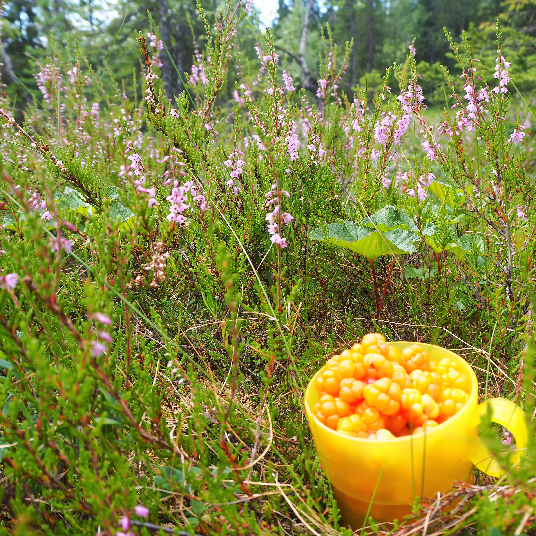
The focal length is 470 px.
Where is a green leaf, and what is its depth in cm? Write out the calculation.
Pixel: (366, 239)
Edge pixels: (310, 233), (416, 249)
Apparent size = √((416 − 310)² + (249 − 233)²) = 107 px
Physical size ≈ 7.9 cm
Distance from the camera = focal length × physical size ÷ apparent size = 470 × 7.9 ÷ 107 = 34.7 cm
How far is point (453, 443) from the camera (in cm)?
21.9
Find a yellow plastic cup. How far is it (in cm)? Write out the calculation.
Pixel: (411, 454)
Edge pixels: (329, 479), (525, 415)
Apparent size = √((525 − 329)² + (479 − 415)²) = 206 px
Physical size ≈ 9.7 cm
Distance from the camera = focal length × physical size ÷ apparent size = 470 × 9.7 ÷ 206 = 22.1 cm
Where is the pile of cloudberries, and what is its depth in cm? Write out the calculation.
Pixel: (388, 390)
Edge pixels: (318, 391), (470, 386)
Apparent size = √((470 − 318)² + (391 − 386)²) = 152 px
Physical size ≈ 7.6 cm
Distance from the camera = focal length × physical size ÷ apparent size = 470 × 7.6 ÷ 152 = 23.5 cm
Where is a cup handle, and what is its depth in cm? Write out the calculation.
Pixel: (507, 421)
Edge pixels: (489, 474), (509, 400)
Apparent size = √((509 − 489)² + (474 − 400)²) = 77 px
Physical size ≈ 3.7 cm
Distance from the camera = focal length × physical size ÷ apparent size = 470 × 3.7 ÷ 77 = 22.6 cm
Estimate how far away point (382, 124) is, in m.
0.438
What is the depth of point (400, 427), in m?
0.230
